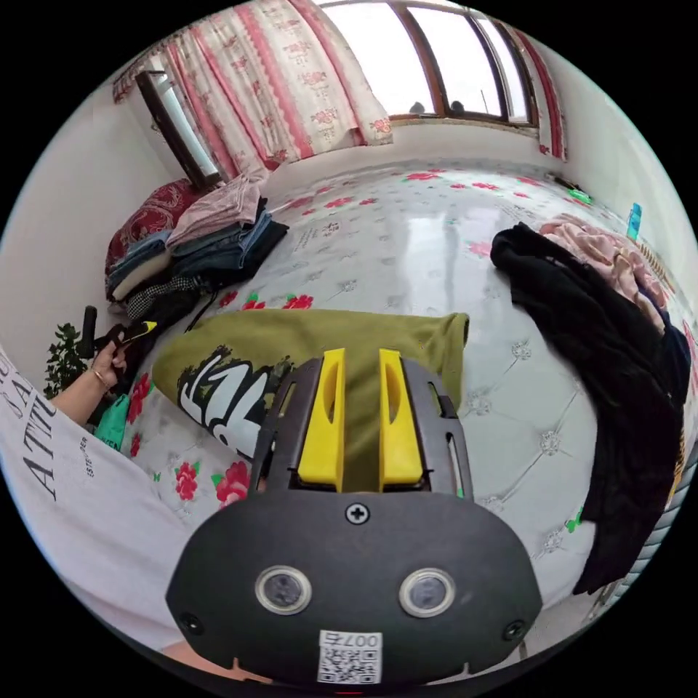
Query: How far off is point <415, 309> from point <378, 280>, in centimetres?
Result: about 16.5 centimetres
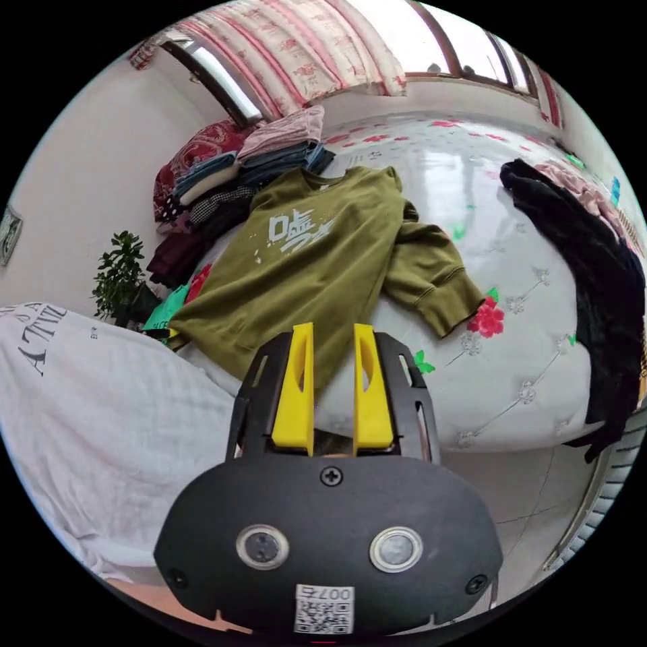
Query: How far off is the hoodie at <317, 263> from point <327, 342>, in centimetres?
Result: about 27.2 centimetres
